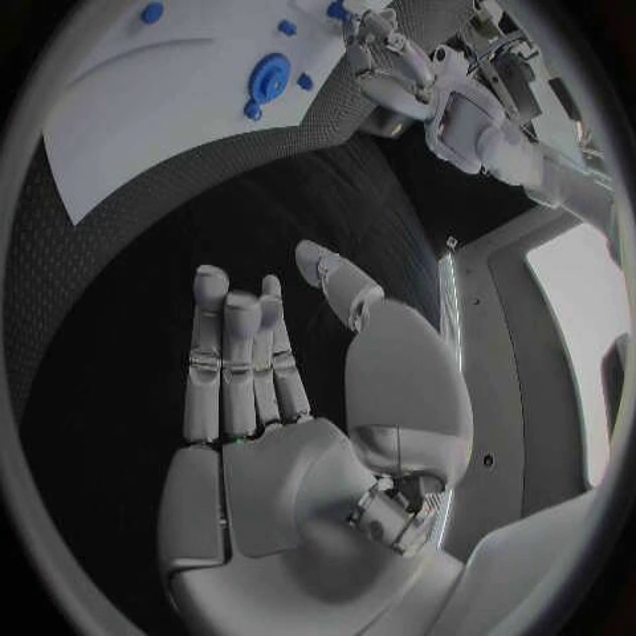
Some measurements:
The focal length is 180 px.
What is the distance between the camera and pixel (372, 260)?
125.4 centimetres.
Could you estimate how far pixel (208, 178) is from the camera?
22.0 centimetres.
Compute the norm of the vector from pixel (372, 260) to pixel (208, 178).
121.3 centimetres.
Not the pixel distance, the real one: how far is pixel (225, 163) from pixel (208, 164)?
3.9 centimetres.
Say whether pixel (191, 188) is located less than 40 centimetres from the camera that shot this.
Yep.
How far into the scene is pixel (208, 164), counting from the camera?
19.8 centimetres.
